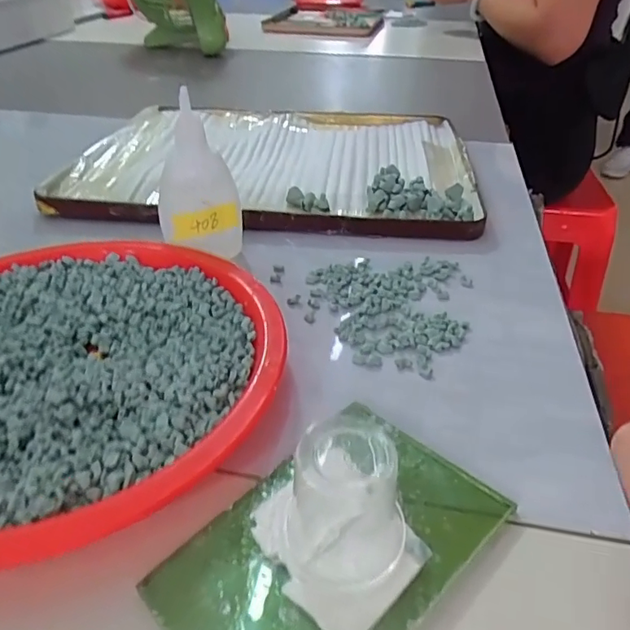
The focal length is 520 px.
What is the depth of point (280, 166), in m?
0.421
